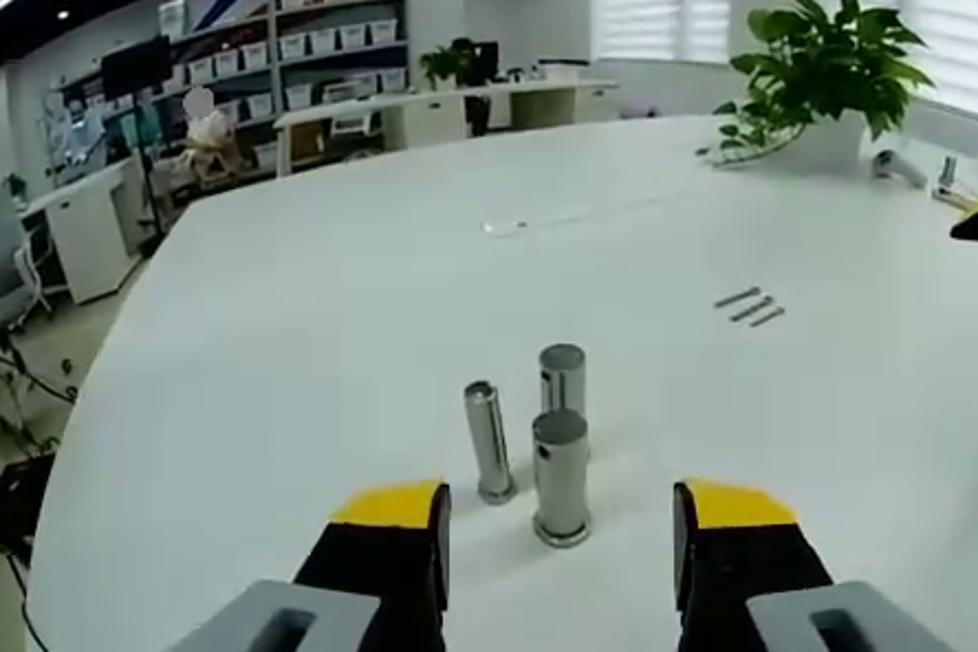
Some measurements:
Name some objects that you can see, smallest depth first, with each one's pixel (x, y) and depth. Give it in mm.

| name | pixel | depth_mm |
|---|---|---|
| silver metal cylinder | [560, 437] | 154 |
| silver metal cylinder | [562, 377] | 187 |
| silver metal cylinder | [496, 485] | 196 |
| white desk | [430, 117] | 2812 |
| white storage bin | [254, 53] | 3840 |
| white storage bin | [291, 47] | 4012 |
| white storage bin | [300, 95] | 4277 |
| white storage bin | [390, 80] | 4707 |

